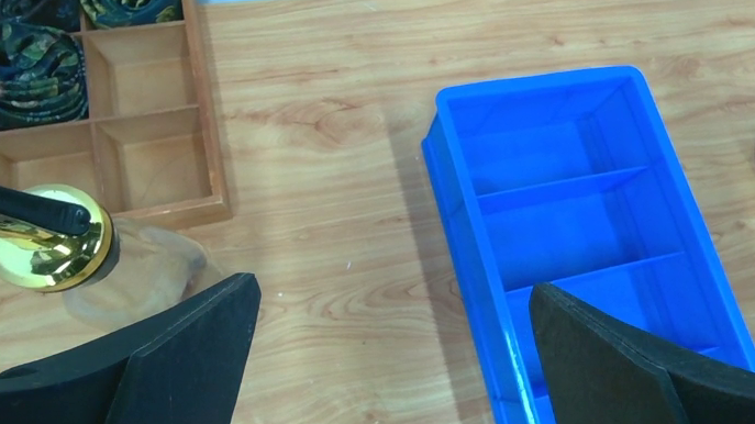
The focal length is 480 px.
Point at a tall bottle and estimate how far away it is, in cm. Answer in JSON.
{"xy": [122, 266], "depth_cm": 17.4}
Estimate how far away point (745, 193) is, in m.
0.510
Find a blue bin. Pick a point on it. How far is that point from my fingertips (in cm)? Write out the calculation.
Where the fingertips would meet: pixel (391, 289), depth ≈ 14.9 cm
Blue bin: pixel (568, 209), depth ≈ 46.7 cm
Forward = object depth − fingertip depth = 46.7 − 14.9 = 31.8 cm
Right of the fingertips ≈ 17.3 cm
Down from the fingertips ≈ -3.9 cm
Straight-line distance = √(forward² + right² + down²) = √(31.8² + 17.3² + (-3.9)²) = 36.4 cm
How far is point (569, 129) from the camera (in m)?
0.493
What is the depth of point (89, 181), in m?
0.408
